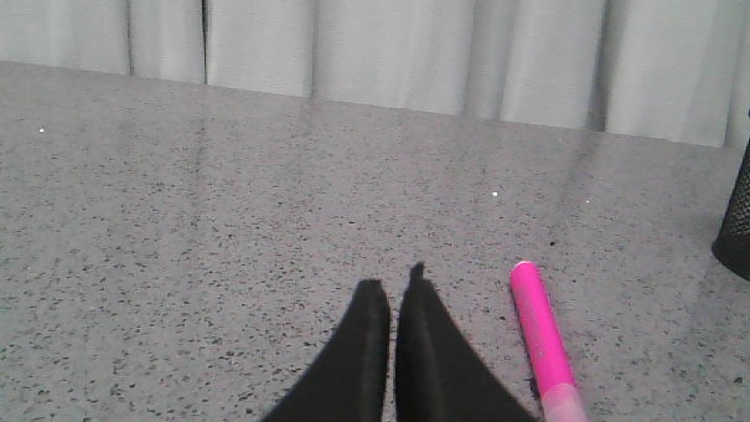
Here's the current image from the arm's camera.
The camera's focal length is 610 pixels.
Prompt: Shift needed to aim at the pen seen at column 563, row 406, excluding any forward motion?
Response: 64 millimeters to the right / 100 millimeters down

Prompt: How far must you still advance to be level with the pen seen at column 563, row 406?
Response: 85 millimeters

